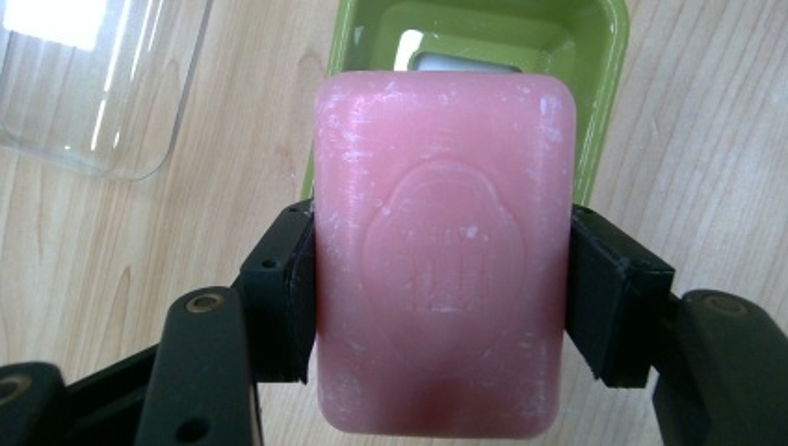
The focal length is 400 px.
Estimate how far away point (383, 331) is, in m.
0.071
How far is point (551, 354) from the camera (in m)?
0.078
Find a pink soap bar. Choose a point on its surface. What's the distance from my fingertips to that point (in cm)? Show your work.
Where the fingertips would meet: pixel (428, 250), depth ≈ 11.4 cm
Pink soap bar: pixel (445, 145), depth ≈ 6.8 cm
Forward = object depth - fingertip depth = 6.8 - 11.4 = -4.6 cm
Right of the fingertips ≈ -0.1 cm
Down from the fingertips ≈ -2.0 cm
Straight-line distance = √(forward² + right² + down²) = √((-4.6)² + (-0.1)² + (-2.0)²) = 5.0 cm
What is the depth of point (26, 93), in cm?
18.4
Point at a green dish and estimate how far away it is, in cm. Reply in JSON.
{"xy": [556, 38], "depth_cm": 13.7}
